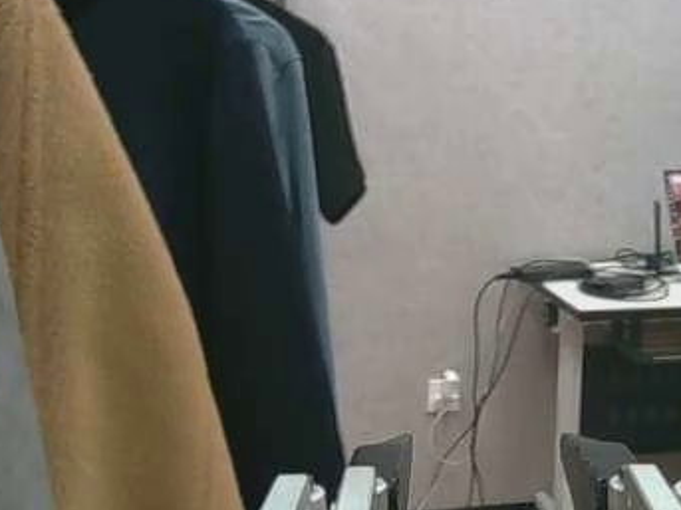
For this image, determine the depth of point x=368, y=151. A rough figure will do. ~2.0 m.
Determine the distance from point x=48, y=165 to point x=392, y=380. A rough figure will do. ~1.8 m.
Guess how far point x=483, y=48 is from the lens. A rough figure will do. ~1.9 m.
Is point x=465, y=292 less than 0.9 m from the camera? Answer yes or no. No.
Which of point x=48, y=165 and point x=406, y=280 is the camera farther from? Point x=406, y=280.
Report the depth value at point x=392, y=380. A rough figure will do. ~2.1 m.
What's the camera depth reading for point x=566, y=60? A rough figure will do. ~2.0 m.
